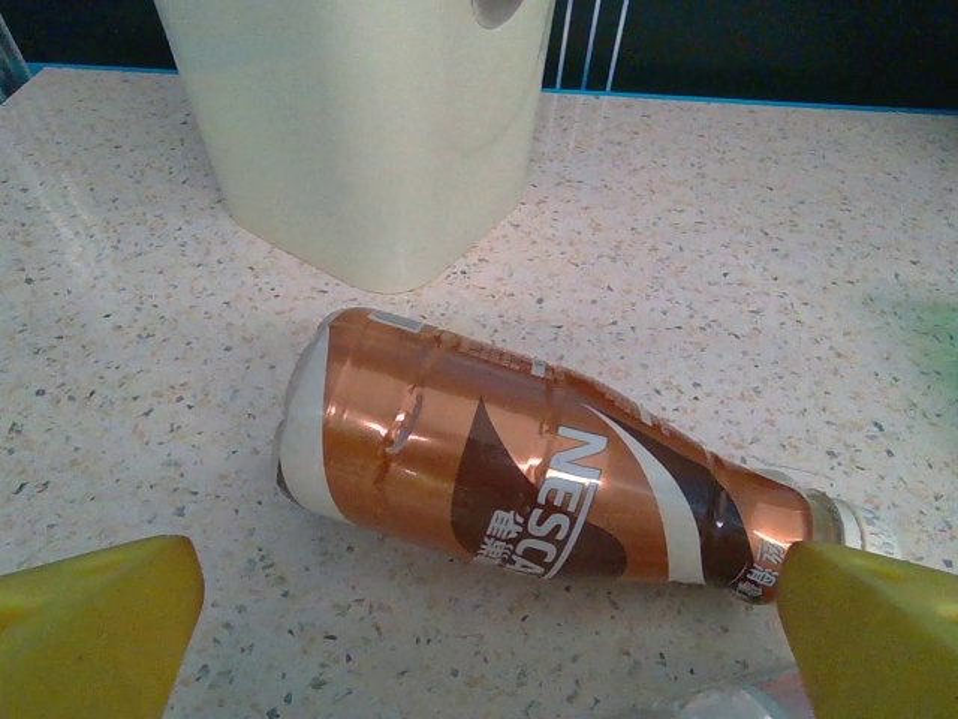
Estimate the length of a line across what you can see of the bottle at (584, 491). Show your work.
True span ≈ 4.8 cm
Edges: (559, 574), (616, 392)
Apparent span = sqrt((616 - 559)^2 + (574 - 392)^2) = 191 px
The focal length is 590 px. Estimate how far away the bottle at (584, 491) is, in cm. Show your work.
Distance from the camera = focal length * true span / apparent span = 590 * 4.8 / 191 = 14.8 cm
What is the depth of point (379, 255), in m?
0.234
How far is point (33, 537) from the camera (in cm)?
17.1
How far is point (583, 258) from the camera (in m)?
0.273
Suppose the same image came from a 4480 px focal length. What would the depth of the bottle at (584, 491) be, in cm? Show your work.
Distance from the camera = focal length * true span / apparent span = 4480 * 4.8 / 191 = 112.6 cm
